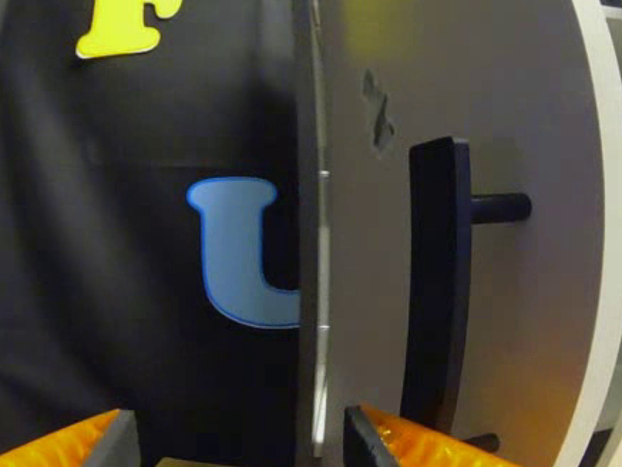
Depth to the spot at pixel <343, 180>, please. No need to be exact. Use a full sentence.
The photo places the spot at pixel <343, 180> at a depth of 33 centimetres.
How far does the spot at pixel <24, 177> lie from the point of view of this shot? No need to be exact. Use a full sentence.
In camera coordinates, the spot at pixel <24, 177> has a depth of 79 centimetres.
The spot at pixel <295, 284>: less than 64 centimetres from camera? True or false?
false
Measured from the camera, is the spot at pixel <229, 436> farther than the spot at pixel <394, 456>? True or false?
true
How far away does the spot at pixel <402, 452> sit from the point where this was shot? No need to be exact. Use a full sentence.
Along the camera's viewing axis, the spot at pixel <402, 452> is 12 centimetres out.
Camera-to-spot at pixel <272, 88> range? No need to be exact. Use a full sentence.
The distance from the camera to the spot at pixel <272, 88> is 82 centimetres.
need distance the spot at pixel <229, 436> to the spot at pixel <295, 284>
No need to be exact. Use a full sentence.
distance from the spot at pixel <229, 436> to the spot at pixel <295, 284> is roughly 40 centimetres
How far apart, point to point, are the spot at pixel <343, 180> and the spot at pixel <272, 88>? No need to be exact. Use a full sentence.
The distance of the spot at pixel <343, 180> from the spot at pixel <272, 88> is about 57 centimetres.
